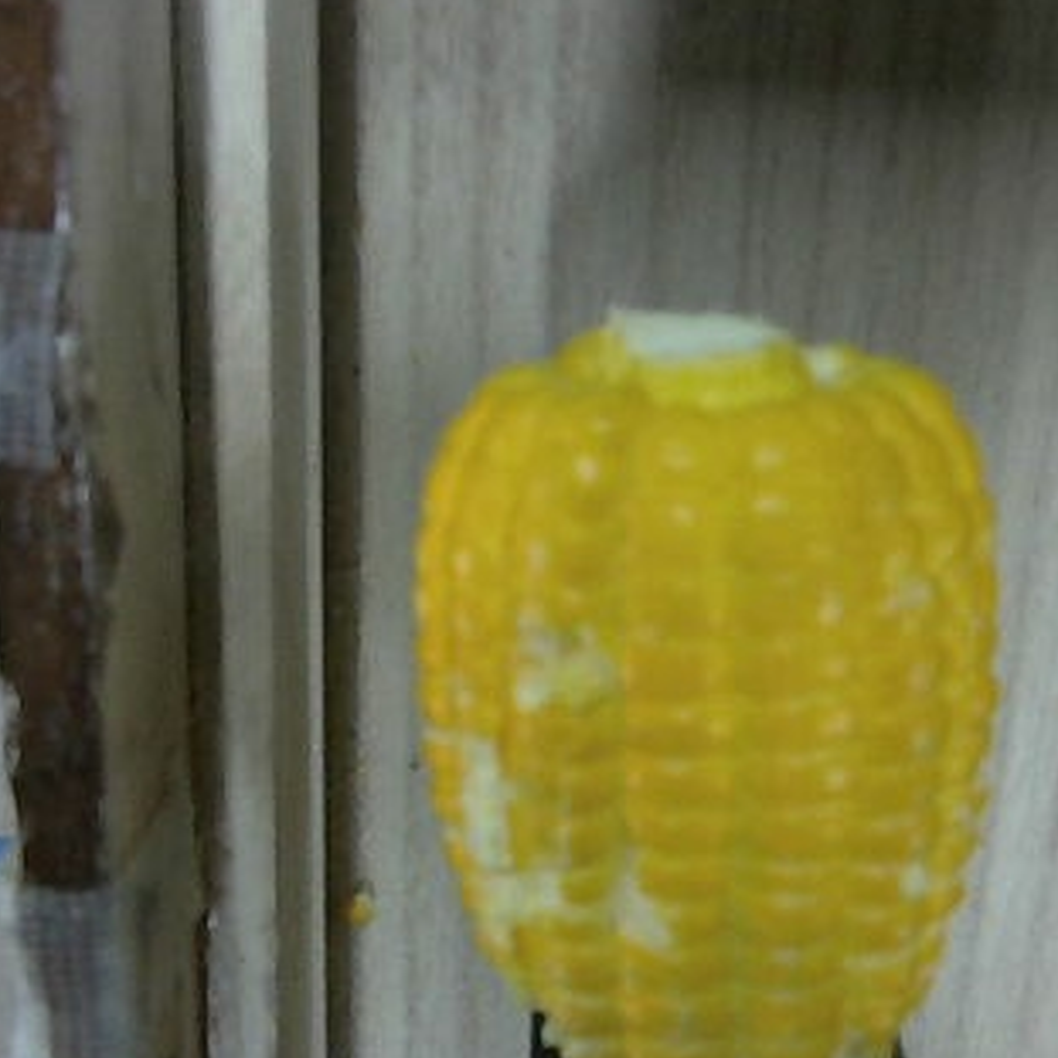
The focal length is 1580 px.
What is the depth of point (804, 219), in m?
0.202
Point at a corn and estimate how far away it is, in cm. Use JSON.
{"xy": [702, 600], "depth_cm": 11.7}
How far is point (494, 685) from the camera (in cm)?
12.3
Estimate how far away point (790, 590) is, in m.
0.118
